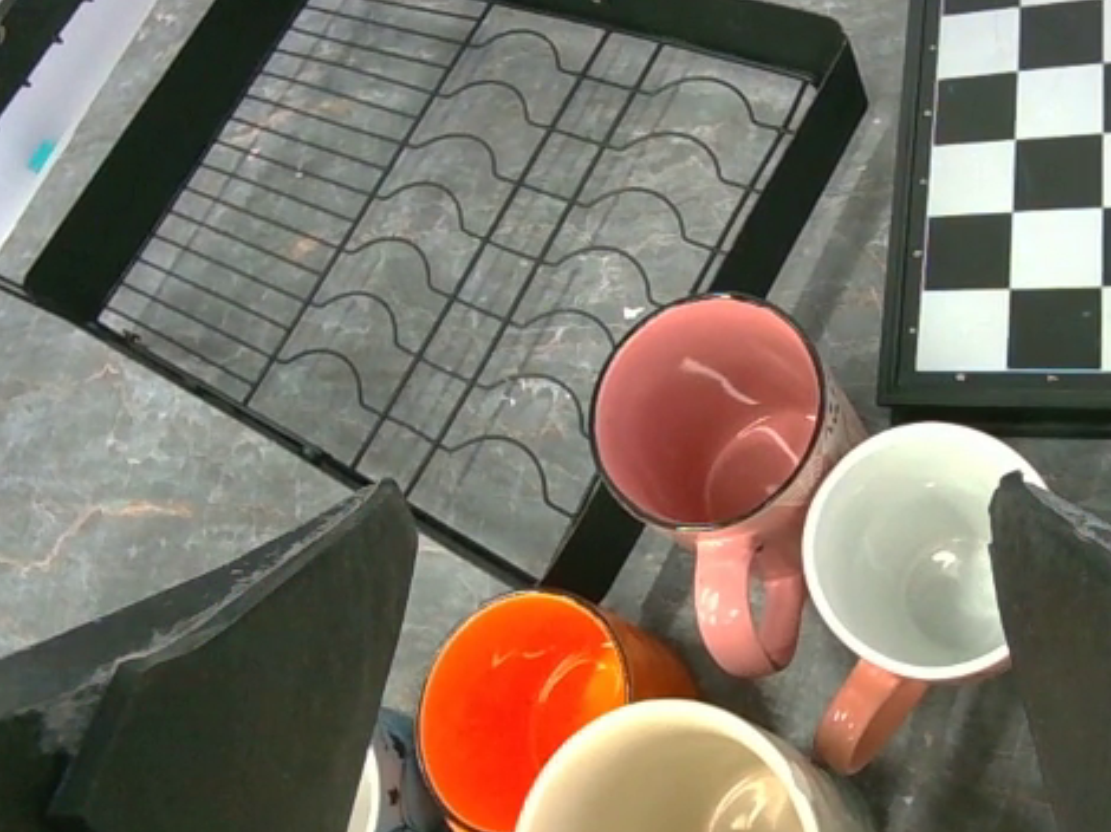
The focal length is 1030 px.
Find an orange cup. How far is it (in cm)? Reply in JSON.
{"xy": [542, 663], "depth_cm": 40.7}
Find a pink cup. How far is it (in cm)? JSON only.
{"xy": [724, 410], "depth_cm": 40.8}
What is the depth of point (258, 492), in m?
0.557
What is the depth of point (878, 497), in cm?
35.5
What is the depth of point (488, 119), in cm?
57.1
